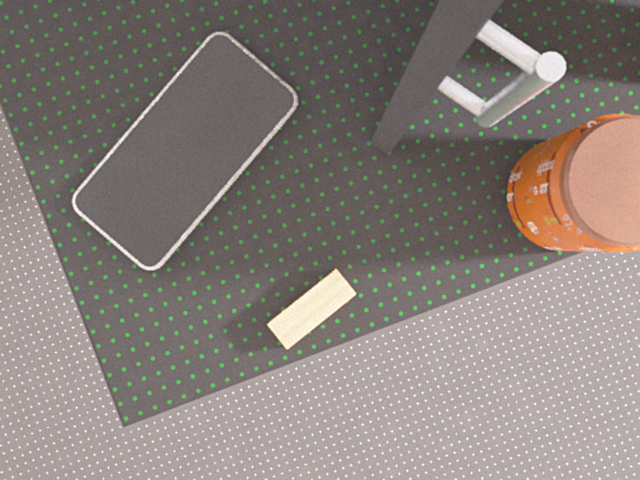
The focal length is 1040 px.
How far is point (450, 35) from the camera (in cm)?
30.9
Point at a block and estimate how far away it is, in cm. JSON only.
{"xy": [311, 308], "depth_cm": 65.8}
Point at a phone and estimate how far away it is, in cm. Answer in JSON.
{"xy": [185, 151], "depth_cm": 67.0}
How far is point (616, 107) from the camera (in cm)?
67.8
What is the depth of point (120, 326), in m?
0.68
